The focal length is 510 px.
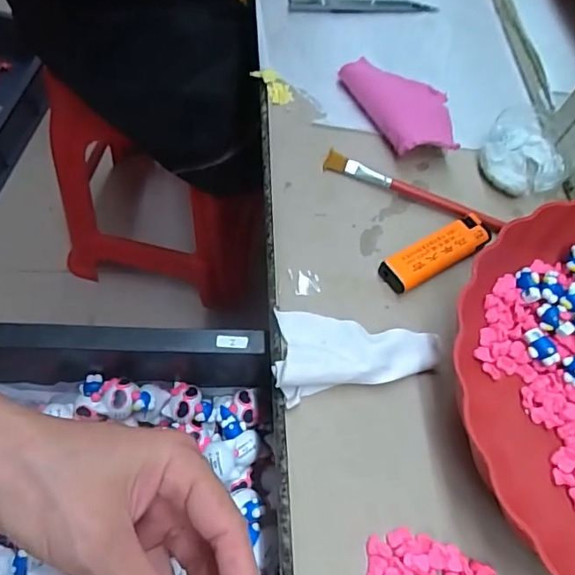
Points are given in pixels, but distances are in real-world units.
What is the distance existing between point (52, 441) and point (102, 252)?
863 millimetres

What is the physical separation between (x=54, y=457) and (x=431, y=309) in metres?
0.220

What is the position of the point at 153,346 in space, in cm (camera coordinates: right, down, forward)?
(-8.4, 3.7, 31.6)

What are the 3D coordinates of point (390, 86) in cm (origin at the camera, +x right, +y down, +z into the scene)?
(7.9, -15.4, 39.0)

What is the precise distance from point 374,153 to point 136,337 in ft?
0.702

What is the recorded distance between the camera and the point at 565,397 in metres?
0.291

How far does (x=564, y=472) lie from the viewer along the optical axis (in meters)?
0.273

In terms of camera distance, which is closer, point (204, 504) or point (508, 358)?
point (204, 504)

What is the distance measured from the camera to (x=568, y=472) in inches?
10.73

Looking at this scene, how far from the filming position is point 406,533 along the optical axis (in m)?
0.248

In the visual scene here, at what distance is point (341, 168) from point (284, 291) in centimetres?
10.6

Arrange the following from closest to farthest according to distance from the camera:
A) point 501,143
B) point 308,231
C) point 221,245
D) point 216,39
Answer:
point 308,231
point 501,143
point 216,39
point 221,245

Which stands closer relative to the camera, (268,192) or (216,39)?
(268,192)

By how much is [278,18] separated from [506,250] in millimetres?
285

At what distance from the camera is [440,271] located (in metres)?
0.326

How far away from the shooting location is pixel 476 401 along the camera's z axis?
29.1cm

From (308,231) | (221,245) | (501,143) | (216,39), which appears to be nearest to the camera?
(308,231)

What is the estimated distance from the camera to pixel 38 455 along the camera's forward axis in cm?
18.7

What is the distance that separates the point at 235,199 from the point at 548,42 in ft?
1.748

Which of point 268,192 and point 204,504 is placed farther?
point 268,192

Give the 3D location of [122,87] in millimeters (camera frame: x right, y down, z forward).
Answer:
(-206, -249, 631)

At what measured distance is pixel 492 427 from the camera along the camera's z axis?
28.5cm

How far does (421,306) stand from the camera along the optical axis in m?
0.313
